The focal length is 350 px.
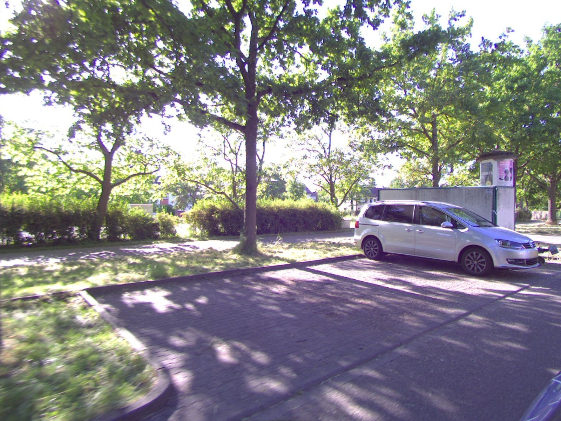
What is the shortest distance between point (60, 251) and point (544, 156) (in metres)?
32.2

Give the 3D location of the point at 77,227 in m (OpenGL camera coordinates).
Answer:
(-8.89, -0.73, -15.36)

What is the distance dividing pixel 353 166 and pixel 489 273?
55.2ft

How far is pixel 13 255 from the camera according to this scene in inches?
438

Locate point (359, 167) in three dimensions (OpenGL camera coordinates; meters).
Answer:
(5.91, 3.12, -25.87)

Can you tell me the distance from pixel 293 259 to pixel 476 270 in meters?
4.37

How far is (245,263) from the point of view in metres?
8.56

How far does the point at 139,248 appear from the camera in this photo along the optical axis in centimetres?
1306

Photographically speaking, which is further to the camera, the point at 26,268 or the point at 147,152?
the point at 147,152

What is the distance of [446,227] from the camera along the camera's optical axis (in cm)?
862

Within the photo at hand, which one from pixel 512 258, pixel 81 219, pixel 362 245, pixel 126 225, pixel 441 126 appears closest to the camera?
pixel 512 258

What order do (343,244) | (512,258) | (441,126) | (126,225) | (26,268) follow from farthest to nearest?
(441,126) → (126,225) → (343,244) → (26,268) → (512,258)

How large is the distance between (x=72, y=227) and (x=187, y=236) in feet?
16.5

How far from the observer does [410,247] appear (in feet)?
30.7

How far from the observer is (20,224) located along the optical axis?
527 inches

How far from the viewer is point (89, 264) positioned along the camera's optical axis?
29.2 ft

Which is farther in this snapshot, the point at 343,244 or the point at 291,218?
the point at 291,218

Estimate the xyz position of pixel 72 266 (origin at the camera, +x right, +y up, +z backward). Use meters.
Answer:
(-5.17, -1.32, -8.72)

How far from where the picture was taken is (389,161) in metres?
24.0

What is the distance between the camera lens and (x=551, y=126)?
67.1 feet

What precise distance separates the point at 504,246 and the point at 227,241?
10.9 m

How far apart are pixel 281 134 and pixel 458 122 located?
10847mm
